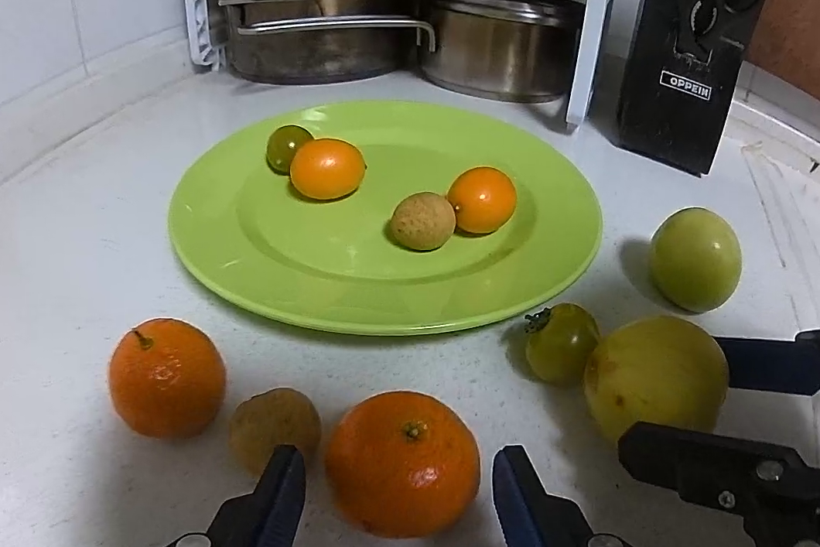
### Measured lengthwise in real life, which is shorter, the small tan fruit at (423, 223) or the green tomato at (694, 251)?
The small tan fruit

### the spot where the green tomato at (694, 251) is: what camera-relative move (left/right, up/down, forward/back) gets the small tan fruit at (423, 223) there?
4.8 inches right / 0.4 inches down / 0.7 inches back

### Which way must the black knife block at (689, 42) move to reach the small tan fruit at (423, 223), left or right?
Left

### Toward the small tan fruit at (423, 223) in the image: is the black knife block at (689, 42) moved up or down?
Down

